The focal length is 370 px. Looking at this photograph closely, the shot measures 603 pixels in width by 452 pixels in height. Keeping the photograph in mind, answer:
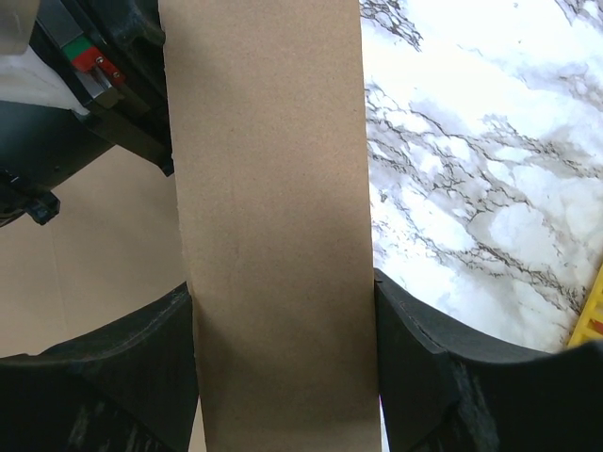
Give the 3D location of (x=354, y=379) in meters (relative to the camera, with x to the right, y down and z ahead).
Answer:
(0.016, 0.048, 0.117)

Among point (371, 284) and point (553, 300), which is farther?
point (553, 300)

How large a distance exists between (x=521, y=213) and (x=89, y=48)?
31.4cm

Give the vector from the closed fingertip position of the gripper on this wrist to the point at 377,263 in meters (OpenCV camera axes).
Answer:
(0.066, 0.009, 0.156)

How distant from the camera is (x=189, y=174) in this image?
111 mm

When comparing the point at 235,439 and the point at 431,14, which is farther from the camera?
the point at 431,14

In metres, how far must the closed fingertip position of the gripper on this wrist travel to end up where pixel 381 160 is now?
0.178

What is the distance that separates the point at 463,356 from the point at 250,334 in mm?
70

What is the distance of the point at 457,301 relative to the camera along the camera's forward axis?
0.309 m

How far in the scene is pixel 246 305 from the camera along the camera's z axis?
114 mm

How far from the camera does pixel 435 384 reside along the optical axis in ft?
0.223

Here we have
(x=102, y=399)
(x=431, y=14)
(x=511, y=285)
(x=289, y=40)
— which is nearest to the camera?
(x=102, y=399)

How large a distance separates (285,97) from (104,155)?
241 millimetres

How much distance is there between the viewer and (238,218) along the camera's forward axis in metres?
0.112

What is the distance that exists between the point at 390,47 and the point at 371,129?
6.5cm

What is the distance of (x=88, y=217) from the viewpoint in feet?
0.979

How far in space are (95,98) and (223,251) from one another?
57 millimetres

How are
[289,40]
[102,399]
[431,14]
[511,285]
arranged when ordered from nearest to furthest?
[102,399] < [289,40] < [431,14] < [511,285]

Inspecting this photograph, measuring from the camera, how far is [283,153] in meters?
0.110

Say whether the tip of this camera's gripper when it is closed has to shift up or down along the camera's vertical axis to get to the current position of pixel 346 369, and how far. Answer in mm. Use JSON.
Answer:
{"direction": "down", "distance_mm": 25}

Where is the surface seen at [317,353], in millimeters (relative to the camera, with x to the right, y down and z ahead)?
(4, 39, 116)

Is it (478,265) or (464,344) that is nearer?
(464,344)

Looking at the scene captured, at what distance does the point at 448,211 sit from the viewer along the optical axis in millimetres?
301

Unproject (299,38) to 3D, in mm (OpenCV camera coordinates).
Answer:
(-1, -56, 108)

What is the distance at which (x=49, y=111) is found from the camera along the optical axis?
0.401 feet

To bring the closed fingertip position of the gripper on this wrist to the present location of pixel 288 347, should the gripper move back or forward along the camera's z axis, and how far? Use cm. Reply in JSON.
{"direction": "back", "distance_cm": 3.4}

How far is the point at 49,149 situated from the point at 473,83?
11.40 inches
